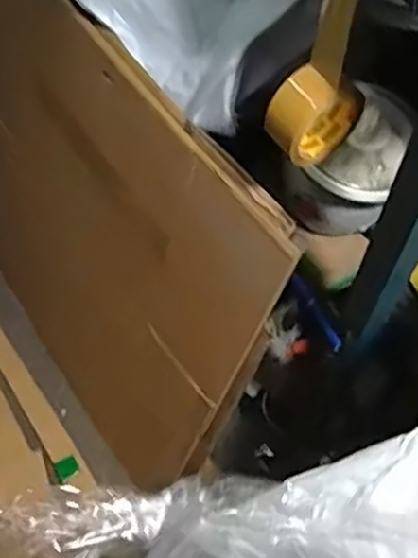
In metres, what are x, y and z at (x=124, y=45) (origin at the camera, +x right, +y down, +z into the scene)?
(-0.127, -0.349, 1.046)

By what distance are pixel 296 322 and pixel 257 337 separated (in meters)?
0.57

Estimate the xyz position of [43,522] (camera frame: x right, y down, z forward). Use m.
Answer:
(-0.095, 0.140, 0.368)

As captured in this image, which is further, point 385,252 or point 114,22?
point 114,22

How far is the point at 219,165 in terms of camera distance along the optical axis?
905mm

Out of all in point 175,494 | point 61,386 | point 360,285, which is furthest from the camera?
point 61,386

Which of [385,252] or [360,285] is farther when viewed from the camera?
[360,285]

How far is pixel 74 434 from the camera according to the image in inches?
64.15

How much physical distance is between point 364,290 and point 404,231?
14.2 centimetres

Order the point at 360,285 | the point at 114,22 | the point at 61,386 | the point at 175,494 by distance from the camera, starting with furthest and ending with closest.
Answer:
the point at 61,386 > the point at 114,22 > the point at 360,285 > the point at 175,494

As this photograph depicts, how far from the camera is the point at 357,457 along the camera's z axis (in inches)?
20.70

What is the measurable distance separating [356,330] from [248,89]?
1.323 feet

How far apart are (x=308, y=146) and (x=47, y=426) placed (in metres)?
1.11

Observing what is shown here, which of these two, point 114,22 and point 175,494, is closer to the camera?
point 175,494

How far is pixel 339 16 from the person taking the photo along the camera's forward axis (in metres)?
0.66

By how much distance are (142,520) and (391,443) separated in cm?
23.2

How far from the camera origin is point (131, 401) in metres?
1.42

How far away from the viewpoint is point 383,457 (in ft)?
1.70

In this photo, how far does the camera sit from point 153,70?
104.1 cm

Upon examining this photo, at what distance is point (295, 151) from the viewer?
755 mm

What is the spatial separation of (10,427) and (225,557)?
47.46 inches

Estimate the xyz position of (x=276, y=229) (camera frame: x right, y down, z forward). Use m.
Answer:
(0.087, -0.061, 0.851)

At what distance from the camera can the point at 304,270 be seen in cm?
107.0
